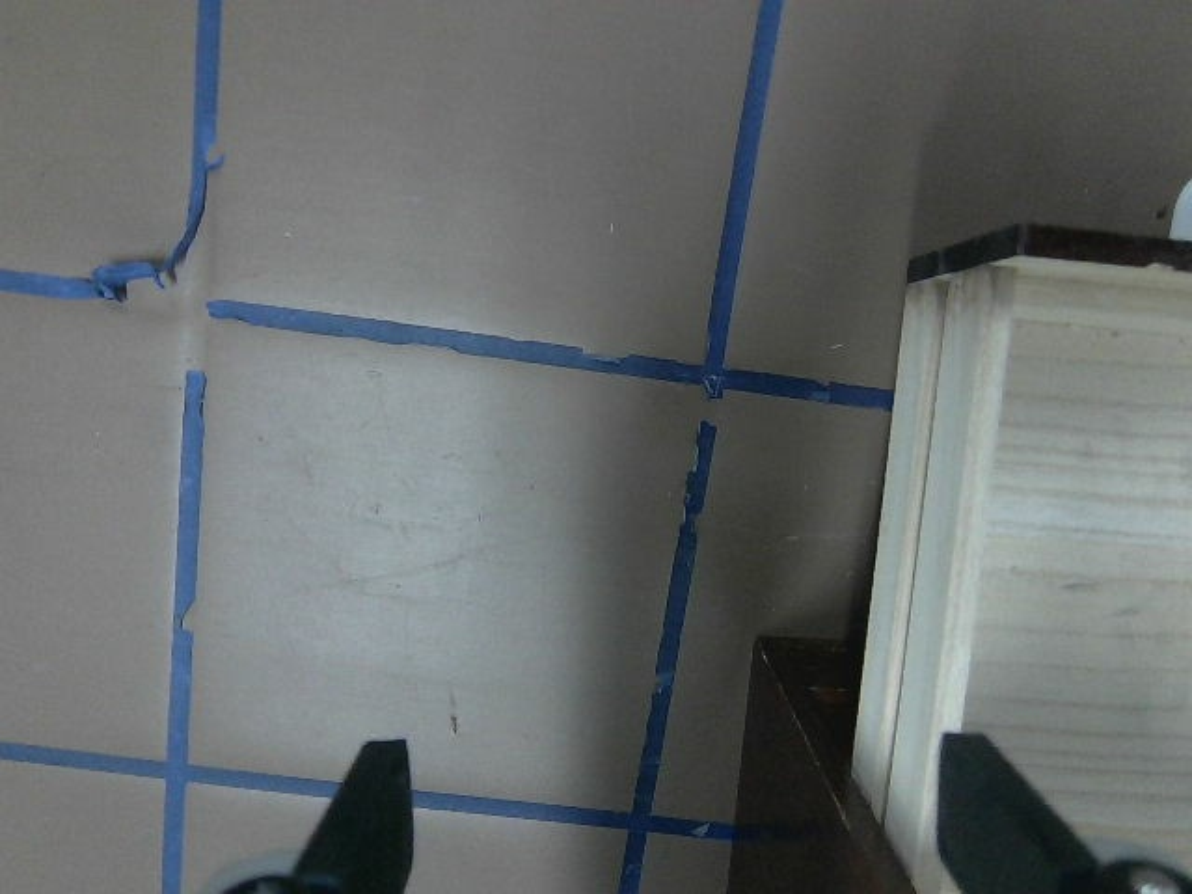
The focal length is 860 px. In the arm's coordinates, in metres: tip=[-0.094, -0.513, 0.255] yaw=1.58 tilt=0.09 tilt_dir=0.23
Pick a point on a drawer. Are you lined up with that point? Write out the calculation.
Drawer: pixel (1043, 557)
Going straight down, the gripper lands at: (615, 463)
Gap right in the picture: about 0.149 m
Gap up in the picture: about -0.012 m
Picture right, in the arm's axes = (cos(yaw), sin(yaw)) = (cos(1.58), sin(1.58)) = (-0.009, 1.000)
Picture up, in the arm's axes = (-sin(yaw), cos(yaw)) = (-1.000, -0.009)
Move = gap right * picture right + gap up * picture up = 0.149 * (-0.009, 1.000) + (-0.012) * (-1.000, -0.009) = (0.011, 0.149) m
Target = tip + move = (-0.094, -0.513) + (0.011, 0.149) = (-0.083, -0.364) m
Distance to move = sqrt(0.011^2 + 0.149^2) = 0.149 m
Lined up (within 0.02 m)? 0.149 >= 0.02, so no
